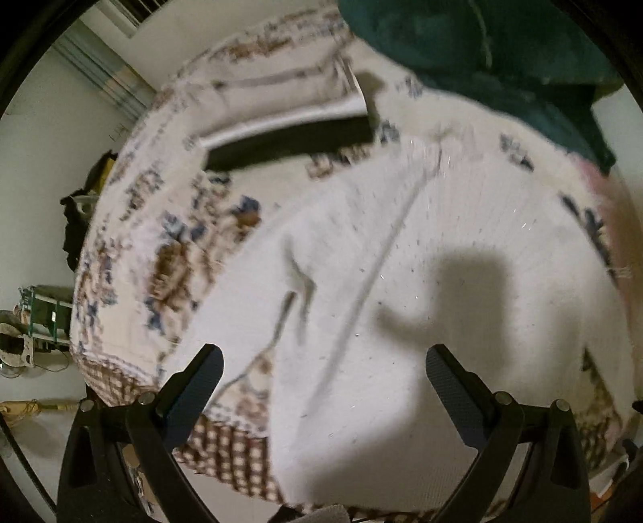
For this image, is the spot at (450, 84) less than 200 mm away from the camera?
nope
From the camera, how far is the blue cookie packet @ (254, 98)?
I don't see the blue cookie packet anywhere in the frame.
